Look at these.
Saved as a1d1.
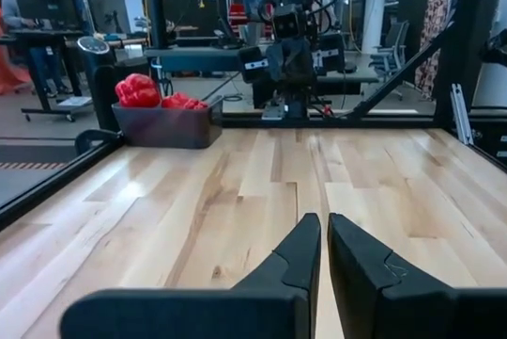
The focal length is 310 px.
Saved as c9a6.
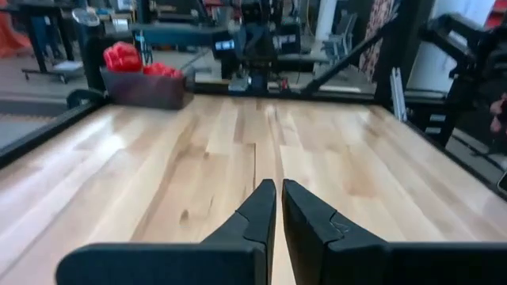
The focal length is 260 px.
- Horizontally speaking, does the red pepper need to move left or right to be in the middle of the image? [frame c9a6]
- right
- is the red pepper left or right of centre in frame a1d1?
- left
